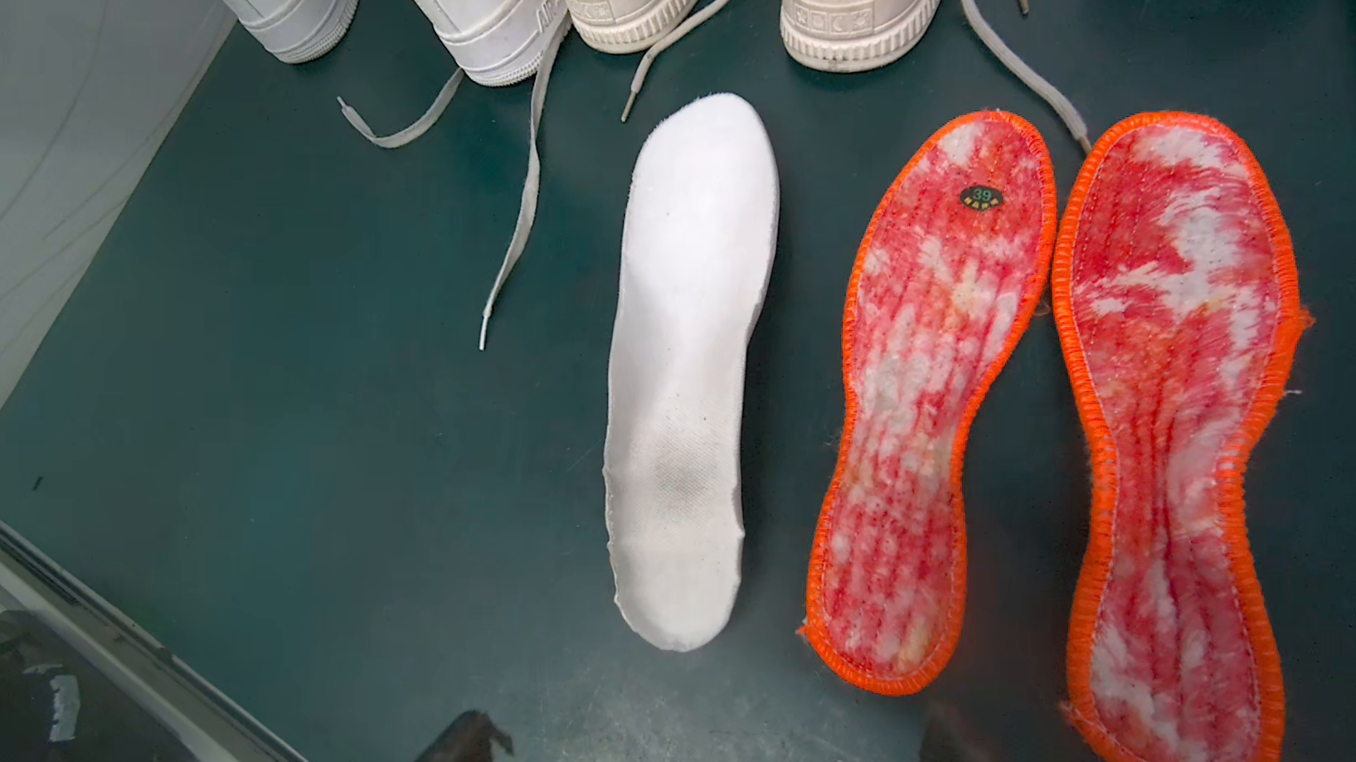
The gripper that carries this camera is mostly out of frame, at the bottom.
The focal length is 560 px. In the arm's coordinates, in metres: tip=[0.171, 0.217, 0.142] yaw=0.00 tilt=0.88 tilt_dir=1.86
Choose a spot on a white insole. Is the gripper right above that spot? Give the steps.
White insole: at (686, 371)
Spot straight below the gripper: (822, 702)
Offset right in the image ≈ -0.048 m
Offset up in the image ≈ 0.128 m
Image right, in the arm's axes = (cos(yaw), sin(yaw)) = (cos(0.00), sin(0.00)) = (1.000, 0.000)
Image up, in the arm's axes = (-sin(yaw), cos(yaw)) = (0.000, 1.000)
Move = offset right × image right + offset up × image up = -0.048 × (1.000, 0.000) + 0.128 × (0.000, 1.000) = (-0.048, 0.128) m
Target = tip + move = (0.171, 0.217) + (-0.048, 0.128) = (0.123, 0.345) m
Distance to move = √((-0.048)² + 0.128²) = 0.137 m
Lined up (within 0.02 m)? 0.137 ≥ 0.02, so no
